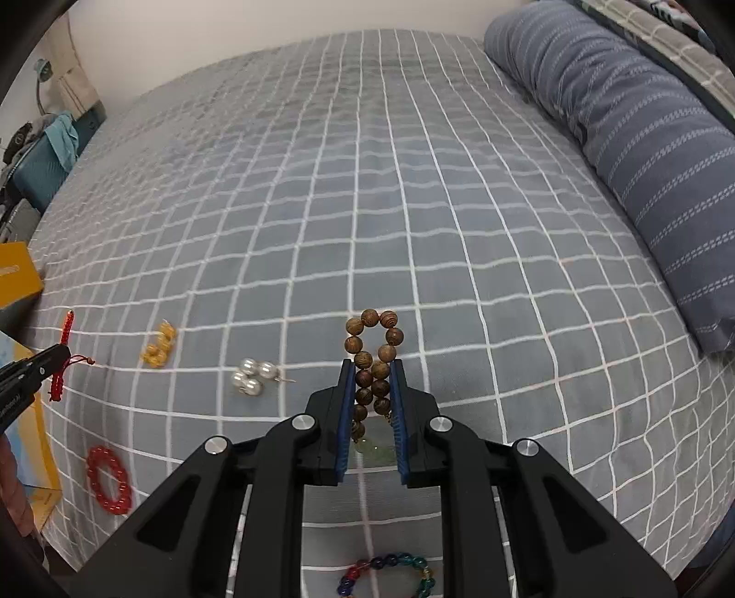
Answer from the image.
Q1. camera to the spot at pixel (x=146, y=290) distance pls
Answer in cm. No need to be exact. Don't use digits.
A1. Twenty-two centimetres

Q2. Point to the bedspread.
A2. (x=368, y=184)

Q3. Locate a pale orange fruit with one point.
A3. No pale orange fruit in view

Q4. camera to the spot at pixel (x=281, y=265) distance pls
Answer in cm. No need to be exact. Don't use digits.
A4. Twenty-three centimetres

